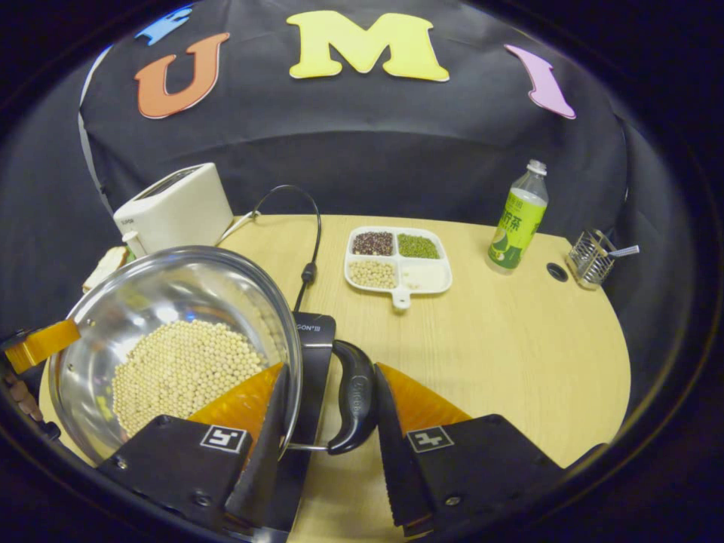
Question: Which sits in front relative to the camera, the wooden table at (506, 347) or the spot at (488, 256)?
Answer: The wooden table at (506, 347).

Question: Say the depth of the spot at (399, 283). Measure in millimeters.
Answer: 337 mm.

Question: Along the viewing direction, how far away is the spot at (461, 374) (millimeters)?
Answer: 244 mm.

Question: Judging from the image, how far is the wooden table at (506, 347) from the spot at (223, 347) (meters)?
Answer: 0.334 m.

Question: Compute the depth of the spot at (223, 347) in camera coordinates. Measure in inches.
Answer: 7.3 in.

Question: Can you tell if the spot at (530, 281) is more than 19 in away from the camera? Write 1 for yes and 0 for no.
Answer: 0

